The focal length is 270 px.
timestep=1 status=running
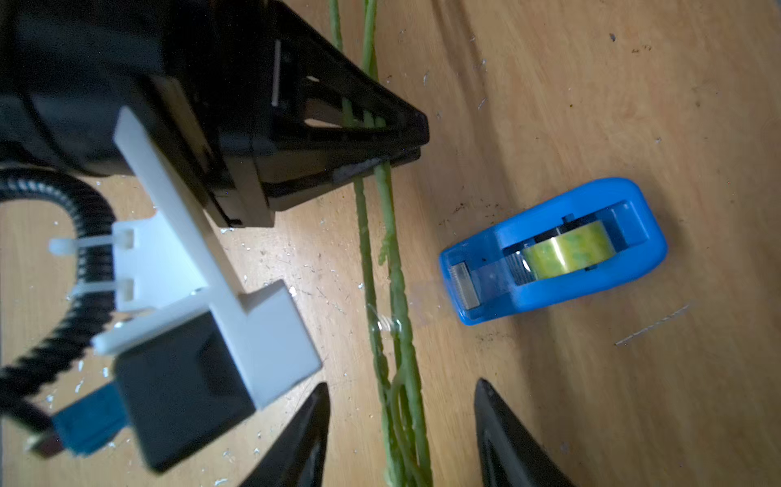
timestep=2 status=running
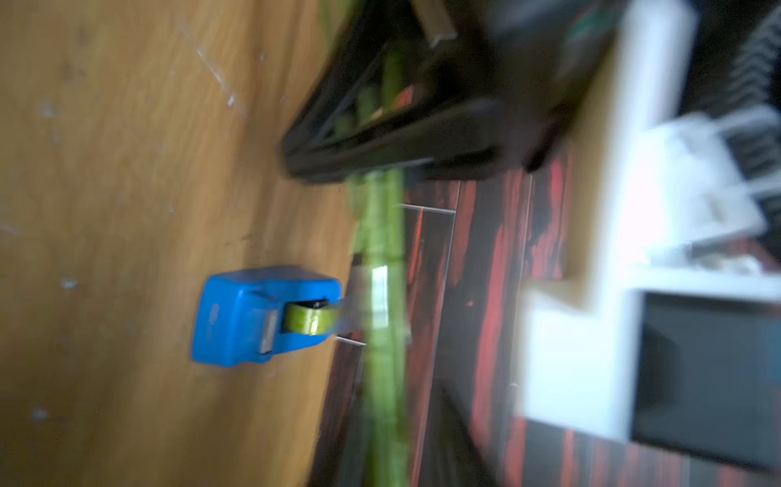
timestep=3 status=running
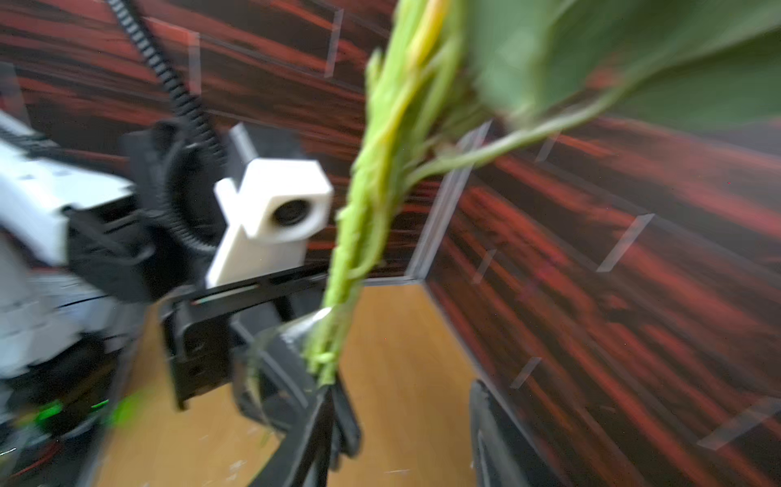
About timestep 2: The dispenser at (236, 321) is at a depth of 17 centimetres.
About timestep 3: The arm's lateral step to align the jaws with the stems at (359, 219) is 1 centimetre left.
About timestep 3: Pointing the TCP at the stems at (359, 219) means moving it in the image up.
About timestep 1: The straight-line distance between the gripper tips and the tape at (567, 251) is 11 centimetres.
